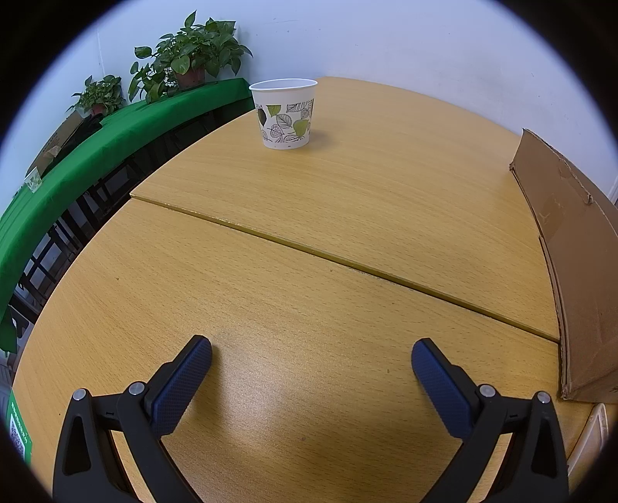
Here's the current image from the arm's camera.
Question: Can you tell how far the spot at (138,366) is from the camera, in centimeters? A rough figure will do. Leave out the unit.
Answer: 10

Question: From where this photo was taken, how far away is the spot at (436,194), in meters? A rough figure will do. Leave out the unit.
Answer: 0.19

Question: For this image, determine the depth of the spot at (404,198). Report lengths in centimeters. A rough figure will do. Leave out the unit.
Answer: 18

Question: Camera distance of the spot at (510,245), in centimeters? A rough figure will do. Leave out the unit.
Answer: 15

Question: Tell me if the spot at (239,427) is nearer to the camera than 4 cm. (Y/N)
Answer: N

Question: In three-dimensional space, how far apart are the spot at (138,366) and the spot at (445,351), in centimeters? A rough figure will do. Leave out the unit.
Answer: 17

